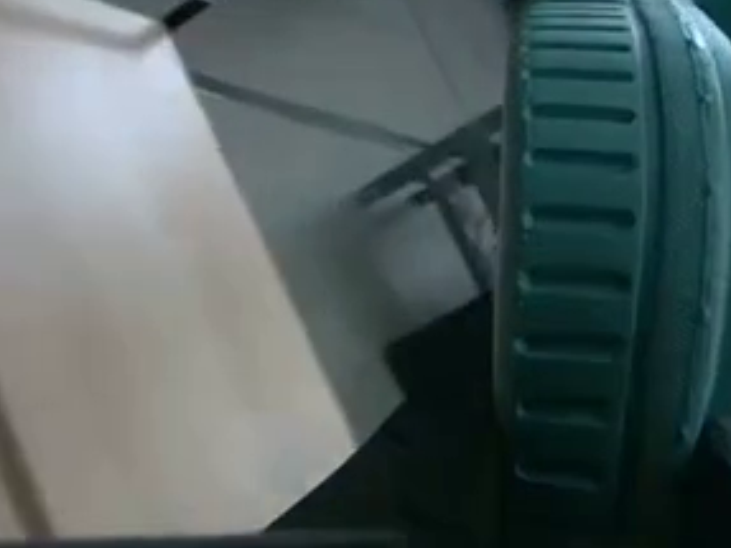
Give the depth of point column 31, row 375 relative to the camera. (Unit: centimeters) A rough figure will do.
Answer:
About 31 centimeters.
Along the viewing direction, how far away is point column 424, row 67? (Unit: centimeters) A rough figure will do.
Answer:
About 469 centimeters.
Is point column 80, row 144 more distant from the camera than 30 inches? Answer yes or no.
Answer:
No.
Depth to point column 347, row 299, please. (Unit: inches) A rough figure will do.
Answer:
About 108 inches.
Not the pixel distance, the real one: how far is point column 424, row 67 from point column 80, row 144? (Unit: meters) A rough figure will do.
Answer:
About 4.47 meters.
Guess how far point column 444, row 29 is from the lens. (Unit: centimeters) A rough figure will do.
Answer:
About 507 centimeters.
